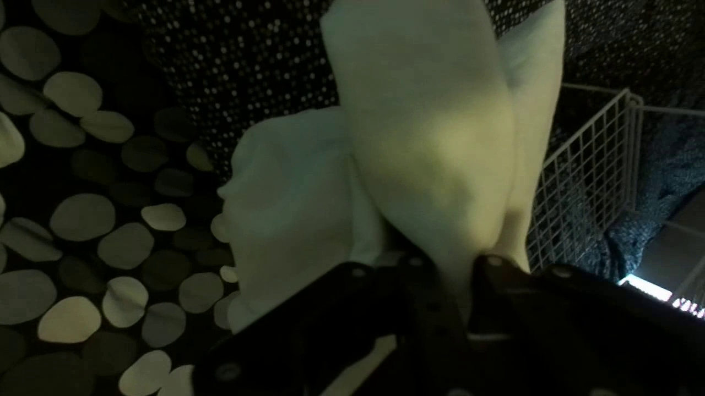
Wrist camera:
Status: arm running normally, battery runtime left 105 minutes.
<question>the spot at (248, 60) or the spot at (156, 162) nearer to camera</question>
<answer>The spot at (248, 60), it seems.</answer>
<question>Compared with the spot at (347, 38), is the spot at (220, 91) closer to the camera? (Y/N)</question>
<answer>N</answer>
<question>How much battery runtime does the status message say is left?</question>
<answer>The status message says 105 minutes of battery runtime are left.</answer>
<question>Would the spot at (665, 325) be farther from the viewpoint than the spot at (183, 331)? (Y/N)</question>
<answer>N</answer>
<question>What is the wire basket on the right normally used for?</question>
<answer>It is normally used for holding or storing things.</answer>
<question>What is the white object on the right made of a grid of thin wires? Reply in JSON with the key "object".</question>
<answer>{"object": "wire basket"}</answer>
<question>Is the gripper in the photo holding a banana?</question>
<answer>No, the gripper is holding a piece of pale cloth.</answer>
